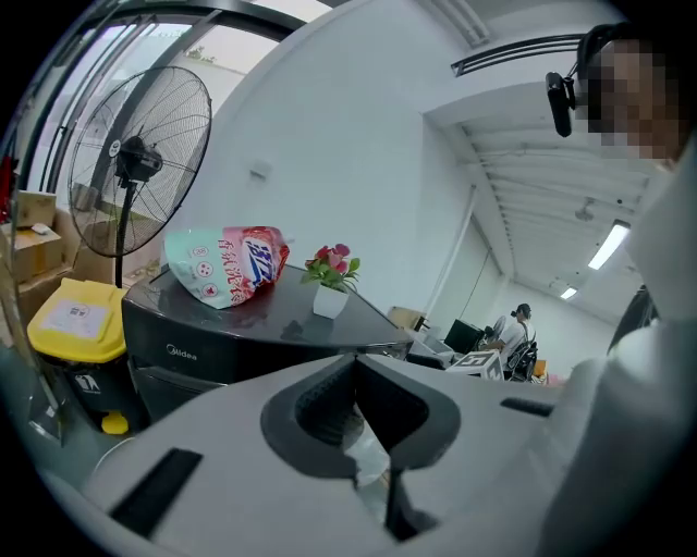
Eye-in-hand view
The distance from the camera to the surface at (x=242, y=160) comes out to 648mm.
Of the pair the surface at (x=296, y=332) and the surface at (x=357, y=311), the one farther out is the surface at (x=357, y=311).
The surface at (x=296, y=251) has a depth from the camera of 954mm.
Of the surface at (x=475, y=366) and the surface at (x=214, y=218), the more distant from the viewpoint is the surface at (x=214, y=218).
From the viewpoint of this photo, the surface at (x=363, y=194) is 1029mm away.
